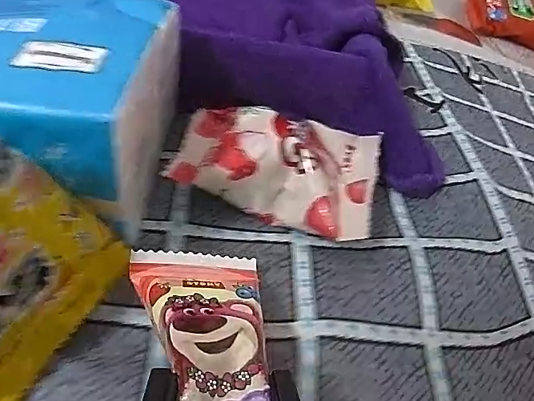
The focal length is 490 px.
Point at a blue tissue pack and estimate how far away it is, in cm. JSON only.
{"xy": [71, 76], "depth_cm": 12.6}
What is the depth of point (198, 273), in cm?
13.8
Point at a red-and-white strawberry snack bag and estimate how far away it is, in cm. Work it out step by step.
Location: (293, 174)
Edges: (180, 144), (373, 192)
Span in the image = sqrt((373 - 180)^2 + (192 - 144)^2) = 199 px
Physical span: about 7.2 cm
Distance = focal length * physical span / span in the image = 490 * 7.2 / 199 = 17.7 cm
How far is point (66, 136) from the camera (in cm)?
12.4
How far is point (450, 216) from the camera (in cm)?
18.4
